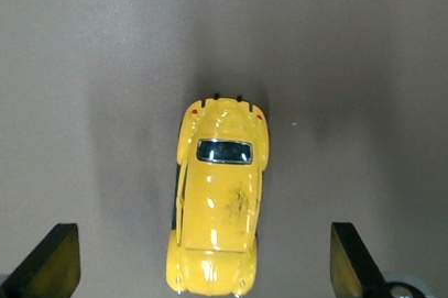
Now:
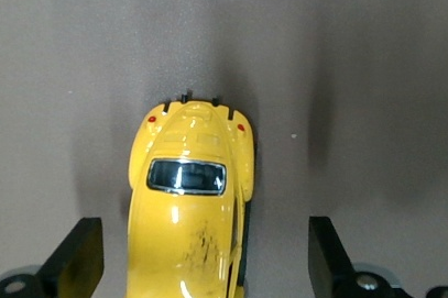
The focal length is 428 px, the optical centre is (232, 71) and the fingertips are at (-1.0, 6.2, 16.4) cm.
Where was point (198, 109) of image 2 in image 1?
[228, 104]
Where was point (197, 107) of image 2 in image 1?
[226, 102]
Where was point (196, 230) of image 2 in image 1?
[233, 188]
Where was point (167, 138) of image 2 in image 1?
[208, 124]
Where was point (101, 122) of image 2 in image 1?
[151, 115]
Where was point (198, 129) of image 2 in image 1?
[230, 118]
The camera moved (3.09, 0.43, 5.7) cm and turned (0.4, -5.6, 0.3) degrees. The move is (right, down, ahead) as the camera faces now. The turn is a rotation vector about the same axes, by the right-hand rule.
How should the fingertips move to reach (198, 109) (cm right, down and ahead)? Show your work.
Same point in image 1: (228, 104)
Lens distortion: small
Without the rotation = (228, 104) rotated by (-0.4, 5.6, -0.3) degrees = (270, 107)
Parallax in x = 270 - 198 = 72 px
Pixels from centre = 270 - 232 = 38 px
Depth = (focal length * move right - pixels from centre * move ahead) / parallax = (428 * 3.09 - 38 * 5.7) / 72 = (1322.52 - 216.6) / 72 = 1105.92 / 72 = 15.4 cm
Right of the camera = (x - centre x) * depth / focal length = (198 - 232) * 15.4 / 428 = -1.2 cm
Down from the camera = (y - centre y) * depth / focal length = (109 - 71) * 15.4 / 428 = 1.4 cm
Offset = (right, down, depth) - fingertips = (-1.2, 1.4, 15.4) - (-1.0, 6.2, 16.4) = (-0.2, -4.8, -1.0) cm
If I closed now, would that point be between the fingertips? no
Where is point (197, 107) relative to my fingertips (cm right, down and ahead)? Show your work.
Same point in image 1: (226, 102)
Lens distortion: small
Without the rotation = (226, 102) rotated by (-0.4, 5.6, -0.3) degrees = (268, 105)
Parallax in x = 268 - 197 = 71 px
Pixels from centre = 268 - 232 = 36 px
Depth = (focal length * move right - pixels from centre * move ahead) / parallax = (428 * 3.09 - 36 * 5.7) / 71 = (1322.52 - 205.2) / 71 = 1117.32 / 71 = 15.7 cm
Right of the camera = (x - centre x) * depth / focal length = (197 - 232) * 15.7 / 428 = -1.3 cm
Down from the camera = (y - centre y) * depth / focal length = (107 - 71) * 15.7 / 428 = 1.3 cm
Offset = (right, down, depth) - fingertips = (-1.3, 1.3, 15.7) - (-1.0, 6.2, 16.4) = (-0.3, -4.9, -0.7) cm
If I closed now, would that point be between the fingertips? no
